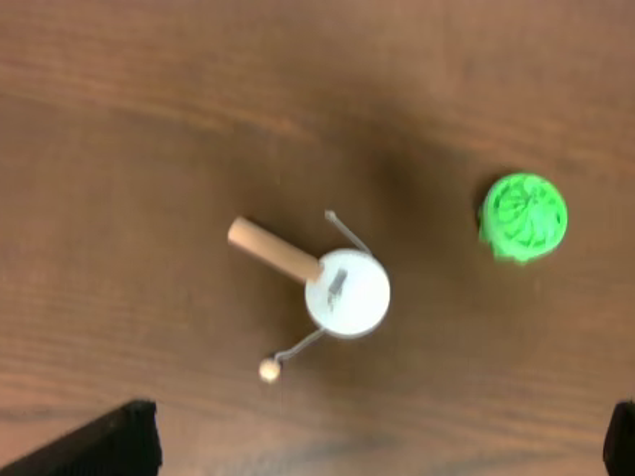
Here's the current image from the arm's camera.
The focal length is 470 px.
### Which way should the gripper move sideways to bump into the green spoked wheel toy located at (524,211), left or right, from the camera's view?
right

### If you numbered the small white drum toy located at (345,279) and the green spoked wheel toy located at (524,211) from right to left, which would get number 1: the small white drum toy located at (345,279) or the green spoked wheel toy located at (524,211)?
the green spoked wheel toy

